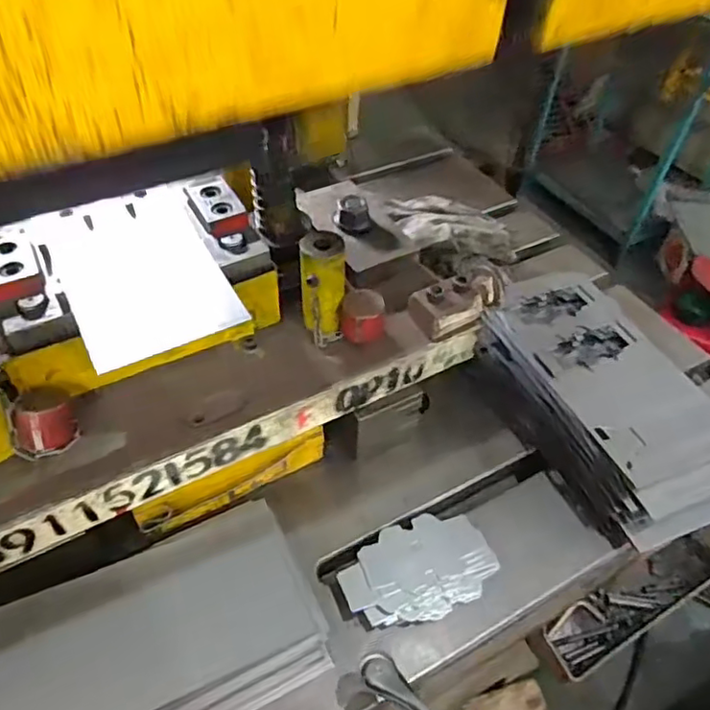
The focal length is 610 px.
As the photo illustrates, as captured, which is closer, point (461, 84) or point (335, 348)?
point (335, 348)

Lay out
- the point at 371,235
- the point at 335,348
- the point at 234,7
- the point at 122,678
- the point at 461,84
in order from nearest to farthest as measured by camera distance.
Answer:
the point at 234,7 → the point at 122,678 → the point at 335,348 → the point at 371,235 → the point at 461,84

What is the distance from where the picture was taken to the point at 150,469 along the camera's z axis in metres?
0.49

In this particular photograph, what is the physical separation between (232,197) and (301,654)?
16.04 inches

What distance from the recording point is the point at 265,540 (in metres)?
0.52

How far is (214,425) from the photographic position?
20.70 inches

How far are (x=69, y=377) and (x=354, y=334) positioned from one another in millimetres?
252

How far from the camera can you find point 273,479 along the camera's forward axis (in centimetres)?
58.7

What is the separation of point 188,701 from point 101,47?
1.545 ft

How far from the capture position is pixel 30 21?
150 millimetres

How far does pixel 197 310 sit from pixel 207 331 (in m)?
0.02

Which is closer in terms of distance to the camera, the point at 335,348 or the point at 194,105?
the point at 194,105

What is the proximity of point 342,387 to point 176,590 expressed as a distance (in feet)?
0.72

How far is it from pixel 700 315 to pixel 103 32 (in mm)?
1192

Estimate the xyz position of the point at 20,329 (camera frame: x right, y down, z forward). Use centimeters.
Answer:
(-25.6, -1.9, 46.4)

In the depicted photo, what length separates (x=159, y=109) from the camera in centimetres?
18.0

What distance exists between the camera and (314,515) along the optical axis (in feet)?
2.01

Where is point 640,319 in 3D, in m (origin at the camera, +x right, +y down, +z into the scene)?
(0.392, -0.049, 0.831)

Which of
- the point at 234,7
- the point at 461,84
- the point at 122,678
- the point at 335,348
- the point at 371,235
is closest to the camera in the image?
the point at 234,7

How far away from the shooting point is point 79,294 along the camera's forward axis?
0.49m

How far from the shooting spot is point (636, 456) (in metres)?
0.57

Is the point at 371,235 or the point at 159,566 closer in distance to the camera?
the point at 159,566

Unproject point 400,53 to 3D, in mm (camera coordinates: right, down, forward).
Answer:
(16, -104, 209)
